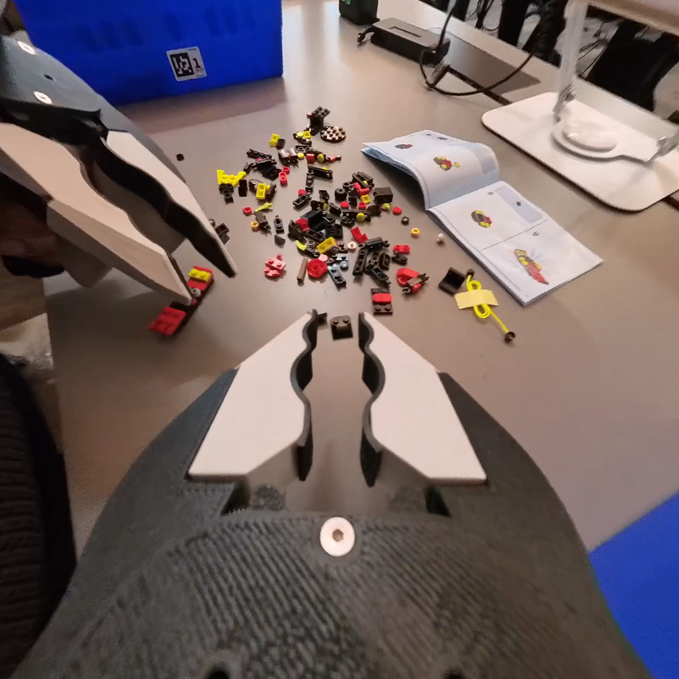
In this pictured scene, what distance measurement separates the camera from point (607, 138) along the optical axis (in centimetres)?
34.8

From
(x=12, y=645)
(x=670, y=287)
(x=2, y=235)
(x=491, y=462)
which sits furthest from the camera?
(x=670, y=287)

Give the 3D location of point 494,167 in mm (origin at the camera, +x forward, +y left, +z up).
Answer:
(309, -168, 187)

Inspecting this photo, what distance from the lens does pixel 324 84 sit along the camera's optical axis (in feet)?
1.387

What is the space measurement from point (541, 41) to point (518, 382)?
2.000 metres

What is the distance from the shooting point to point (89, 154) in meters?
0.163

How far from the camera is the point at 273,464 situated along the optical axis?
0.066m

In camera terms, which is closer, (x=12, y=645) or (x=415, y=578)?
(x=415, y=578)

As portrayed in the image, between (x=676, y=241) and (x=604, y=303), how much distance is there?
13.2 cm

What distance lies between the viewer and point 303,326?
118mm

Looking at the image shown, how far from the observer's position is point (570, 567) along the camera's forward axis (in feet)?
0.163

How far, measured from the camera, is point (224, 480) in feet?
0.207

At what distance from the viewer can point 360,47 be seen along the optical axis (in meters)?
0.491

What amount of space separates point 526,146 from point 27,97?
45.0cm

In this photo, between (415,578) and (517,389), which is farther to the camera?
(517,389)

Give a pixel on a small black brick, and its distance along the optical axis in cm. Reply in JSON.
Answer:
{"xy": [341, 326], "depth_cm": 21.6}

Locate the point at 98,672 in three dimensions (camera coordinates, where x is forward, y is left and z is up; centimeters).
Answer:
(3.7, 3.1, -4.3)

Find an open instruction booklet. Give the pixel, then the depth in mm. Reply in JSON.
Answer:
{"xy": [495, 220], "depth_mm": 285}
